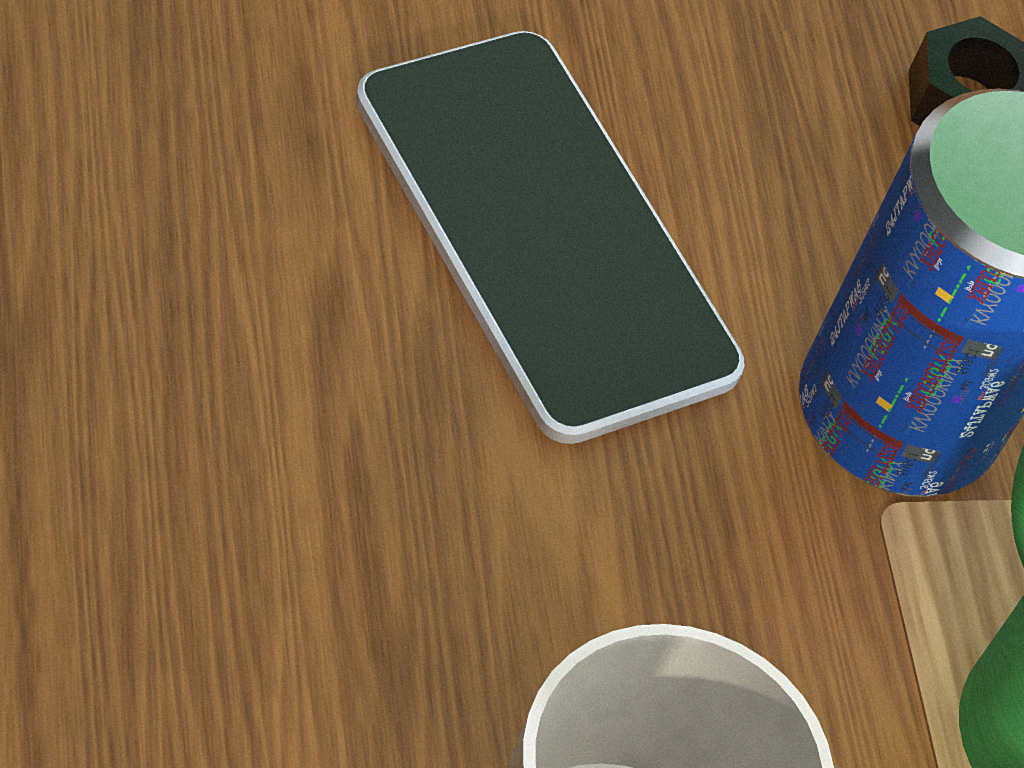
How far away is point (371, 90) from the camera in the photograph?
86.9cm

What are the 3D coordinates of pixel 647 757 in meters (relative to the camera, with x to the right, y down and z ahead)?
(0.037, 0.103, 0.752)

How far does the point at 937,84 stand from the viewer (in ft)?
2.949

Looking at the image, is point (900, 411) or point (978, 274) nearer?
point (978, 274)

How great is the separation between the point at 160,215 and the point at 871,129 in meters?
0.241

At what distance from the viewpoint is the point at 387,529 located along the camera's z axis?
79.0cm

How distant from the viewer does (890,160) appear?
90.4 centimetres

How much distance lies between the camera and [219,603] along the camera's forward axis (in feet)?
2.517

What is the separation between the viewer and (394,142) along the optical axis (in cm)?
85.9

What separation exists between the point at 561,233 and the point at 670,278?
3.7 centimetres

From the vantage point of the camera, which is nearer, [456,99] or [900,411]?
[900,411]

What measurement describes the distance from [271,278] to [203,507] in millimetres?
84

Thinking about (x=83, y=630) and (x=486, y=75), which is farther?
(x=486, y=75)

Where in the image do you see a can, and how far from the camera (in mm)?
[931, 312], 758 mm

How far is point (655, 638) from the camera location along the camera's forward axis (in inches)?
27.40

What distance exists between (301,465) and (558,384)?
8.2 cm

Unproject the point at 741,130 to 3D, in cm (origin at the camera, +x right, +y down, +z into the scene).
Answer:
(7.6, -8.3, 89.9)

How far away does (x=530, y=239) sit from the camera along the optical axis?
848 millimetres
